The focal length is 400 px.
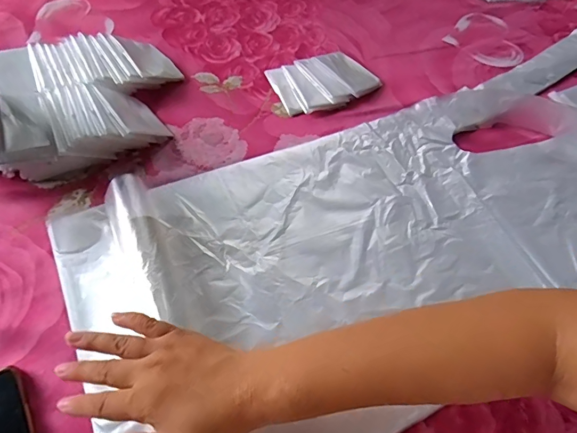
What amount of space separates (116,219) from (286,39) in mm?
367

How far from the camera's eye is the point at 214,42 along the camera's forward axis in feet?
1.87

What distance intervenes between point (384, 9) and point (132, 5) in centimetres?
38.6

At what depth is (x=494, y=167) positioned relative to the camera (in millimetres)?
481

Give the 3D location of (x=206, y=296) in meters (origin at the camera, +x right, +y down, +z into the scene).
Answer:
(-0.077, 0.075, 0.378)

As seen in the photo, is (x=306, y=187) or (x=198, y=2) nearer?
(x=306, y=187)

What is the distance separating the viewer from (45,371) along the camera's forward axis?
13.49 inches

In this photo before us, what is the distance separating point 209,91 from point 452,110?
1.029 ft

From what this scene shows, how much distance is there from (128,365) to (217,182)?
0.21 m

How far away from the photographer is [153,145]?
47.0 cm

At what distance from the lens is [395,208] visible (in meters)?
0.44

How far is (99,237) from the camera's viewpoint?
40.7 cm

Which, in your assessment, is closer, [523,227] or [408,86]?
[523,227]

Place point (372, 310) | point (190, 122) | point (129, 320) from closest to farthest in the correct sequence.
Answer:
point (129, 320)
point (372, 310)
point (190, 122)

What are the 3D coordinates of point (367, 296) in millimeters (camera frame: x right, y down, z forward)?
(76, 77, 389)

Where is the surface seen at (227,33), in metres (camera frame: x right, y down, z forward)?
(-0.088, -0.265, 0.584)

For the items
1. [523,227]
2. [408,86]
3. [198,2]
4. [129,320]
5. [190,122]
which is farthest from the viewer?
[198,2]

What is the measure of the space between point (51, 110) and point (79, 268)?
0.594ft

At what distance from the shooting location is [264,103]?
520 millimetres

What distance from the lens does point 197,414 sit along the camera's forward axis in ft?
0.88

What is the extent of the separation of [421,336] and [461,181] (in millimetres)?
268

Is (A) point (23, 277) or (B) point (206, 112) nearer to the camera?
(A) point (23, 277)

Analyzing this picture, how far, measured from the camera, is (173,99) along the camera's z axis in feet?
1.68
